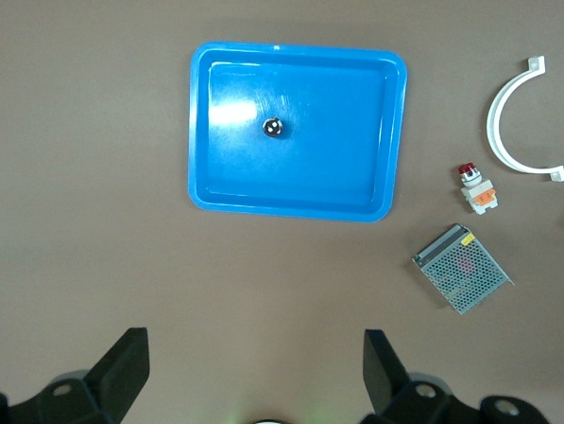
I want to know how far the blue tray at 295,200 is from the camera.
Approximately 62.5 centimeters
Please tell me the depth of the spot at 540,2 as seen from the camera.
Approximately 55.5 centimeters
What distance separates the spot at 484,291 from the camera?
Approximately 60.6 centimeters
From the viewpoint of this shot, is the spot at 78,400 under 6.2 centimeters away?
No
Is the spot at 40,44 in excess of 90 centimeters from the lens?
No
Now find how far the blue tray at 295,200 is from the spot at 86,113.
Approximately 38.4 centimeters
